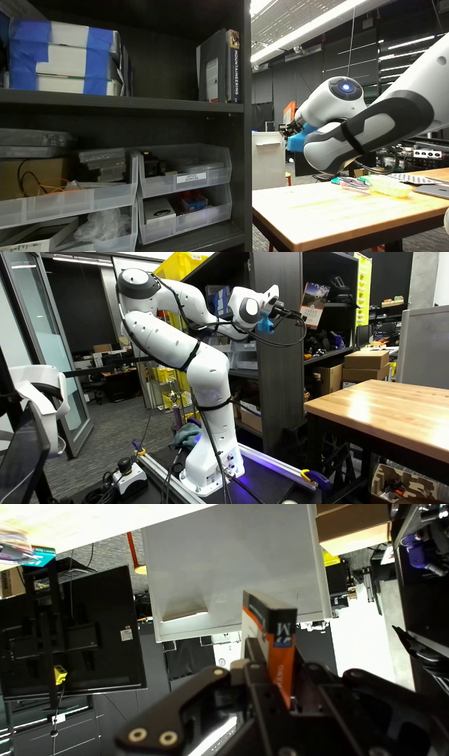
As for the spot at pixel x=57, y=676 and the book seen at x=282, y=648, the farther away is the spot at pixel x=57, y=676.
The range offset of the spot at pixel x=339, y=598 beyond the spot at pixel x=275, y=679 is 5.21m.
Measured from the camera, the large black screen seen at x=70, y=640 is 1.84m away.
In the comparison between the spot at pixel x=82, y=630 and the spot at pixel x=225, y=631, the closer to the camera is the spot at pixel x=225, y=631.
From the viewpoint of this photo, the spot at pixel x=354, y=588 is 5.86m away.
Measured point to point, the large black screen seen at x=70, y=640 and the book seen at x=282, y=648 are 2.05m apart.
